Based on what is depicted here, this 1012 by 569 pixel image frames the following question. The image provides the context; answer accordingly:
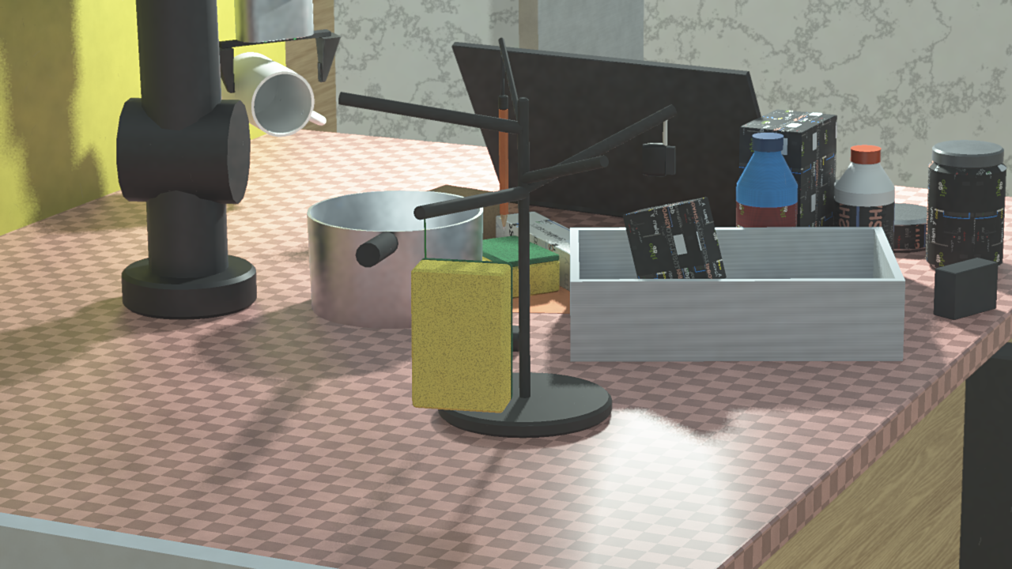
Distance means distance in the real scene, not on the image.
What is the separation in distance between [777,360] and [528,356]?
0.28 m

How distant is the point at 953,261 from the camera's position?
2.90 metres

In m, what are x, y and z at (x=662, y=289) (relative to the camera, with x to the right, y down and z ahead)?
(0.141, 0.005, 2.600)

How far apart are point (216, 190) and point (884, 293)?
2.104ft

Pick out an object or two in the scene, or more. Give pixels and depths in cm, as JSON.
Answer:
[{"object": "laptop", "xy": [607, 106], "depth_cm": 303.6}, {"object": "jar", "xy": [965, 202], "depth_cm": 288.3}]

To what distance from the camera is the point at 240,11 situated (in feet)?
10.30

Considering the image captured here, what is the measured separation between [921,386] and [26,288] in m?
0.91

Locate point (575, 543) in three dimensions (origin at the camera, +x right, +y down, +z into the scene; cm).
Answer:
(5.2, 19.3, 216.2)

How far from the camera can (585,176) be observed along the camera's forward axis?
10.274 ft

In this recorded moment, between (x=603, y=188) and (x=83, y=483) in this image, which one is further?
(x=603, y=188)

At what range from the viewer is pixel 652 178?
308.3 centimetres

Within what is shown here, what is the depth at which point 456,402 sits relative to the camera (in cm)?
228.6

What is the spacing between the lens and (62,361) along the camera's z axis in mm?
2633

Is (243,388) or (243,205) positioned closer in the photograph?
(243,388)

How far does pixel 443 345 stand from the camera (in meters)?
2.28

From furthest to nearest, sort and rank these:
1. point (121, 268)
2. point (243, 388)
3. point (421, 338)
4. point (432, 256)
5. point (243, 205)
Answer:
point (243, 205) > point (121, 268) > point (432, 256) > point (243, 388) > point (421, 338)

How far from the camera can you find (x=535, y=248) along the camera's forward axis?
9.401 ft

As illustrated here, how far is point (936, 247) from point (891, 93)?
9.940 ft
